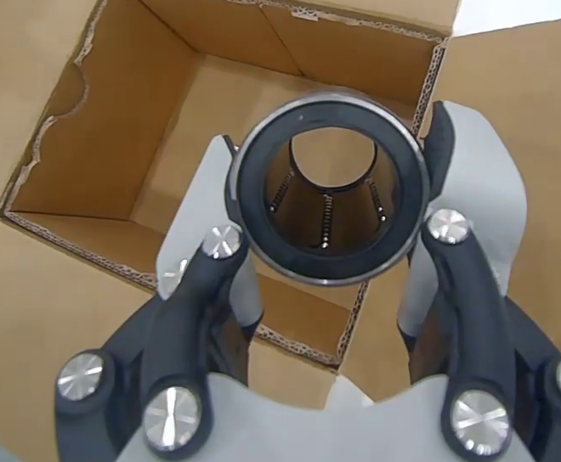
viewer distance to the surface at (231, 71):
465 millimetres
measured depth of the surface at (510, 31):
202 millimetres
the surface at (184, 175) range from camera:
481 millimetres
depth of the surface at (195, 125):
479 millimetres
the surface at (195, 125) / the surface at (510, 31) distance:
363 millimetres
nearer of the surface at (478, 104) and the surface at (111, 126):
the surface at (478, 104)
the surface at (195, 131) range from camera:
478 millimetres
real distance the surface at (478, 104) to the surface at (231, 71):
326 millimetres
